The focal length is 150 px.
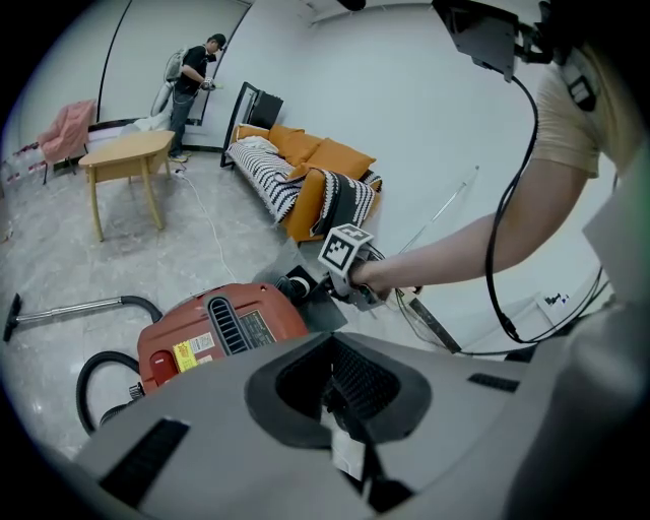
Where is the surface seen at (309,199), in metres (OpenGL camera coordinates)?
(-0.088, 0.286, -0.708)

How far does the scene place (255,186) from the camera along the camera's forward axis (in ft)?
3.168

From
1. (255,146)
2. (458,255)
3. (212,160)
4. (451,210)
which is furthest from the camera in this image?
(212,160)

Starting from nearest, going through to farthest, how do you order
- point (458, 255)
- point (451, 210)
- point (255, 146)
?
1. point (458, 255)
2. point (451, 210)
3. point (255, 146)

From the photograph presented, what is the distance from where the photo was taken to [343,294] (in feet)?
0.933

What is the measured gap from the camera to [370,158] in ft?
3.157

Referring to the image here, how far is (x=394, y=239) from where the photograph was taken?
115.2 centimetres

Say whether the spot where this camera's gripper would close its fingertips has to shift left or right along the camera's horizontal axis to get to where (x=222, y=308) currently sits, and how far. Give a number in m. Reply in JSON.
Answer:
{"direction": "left", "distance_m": 0.141}

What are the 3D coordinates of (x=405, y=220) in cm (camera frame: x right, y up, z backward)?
(58.5, 28.6, -106.4)

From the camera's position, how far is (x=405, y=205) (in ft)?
3.412

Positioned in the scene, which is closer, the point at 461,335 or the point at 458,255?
the point at 458,255

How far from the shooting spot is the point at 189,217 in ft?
2.633

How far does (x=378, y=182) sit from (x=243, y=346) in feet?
4.066

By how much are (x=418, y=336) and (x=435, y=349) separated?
0.192 meters

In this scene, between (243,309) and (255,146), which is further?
(255,146)

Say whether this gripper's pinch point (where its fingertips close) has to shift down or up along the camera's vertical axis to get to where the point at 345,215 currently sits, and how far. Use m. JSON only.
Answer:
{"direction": "up", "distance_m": 0.306}

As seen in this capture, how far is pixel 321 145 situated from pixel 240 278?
1196 millimetres

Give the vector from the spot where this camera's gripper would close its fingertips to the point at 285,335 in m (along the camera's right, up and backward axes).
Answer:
(-0.069, -0.059, -0.098)

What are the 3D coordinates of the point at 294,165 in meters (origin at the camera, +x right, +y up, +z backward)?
(-0.297, 0.832, -1.219)

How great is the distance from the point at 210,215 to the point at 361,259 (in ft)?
3.683

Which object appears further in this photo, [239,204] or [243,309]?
[239,204]

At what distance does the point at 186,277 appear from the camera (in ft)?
1.848

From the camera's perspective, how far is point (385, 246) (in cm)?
121.5

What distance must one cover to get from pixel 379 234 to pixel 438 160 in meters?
0.707

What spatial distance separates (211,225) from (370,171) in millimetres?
1205

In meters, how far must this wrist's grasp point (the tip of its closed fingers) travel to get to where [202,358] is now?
0.181

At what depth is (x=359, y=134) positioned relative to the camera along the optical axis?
1.135 m
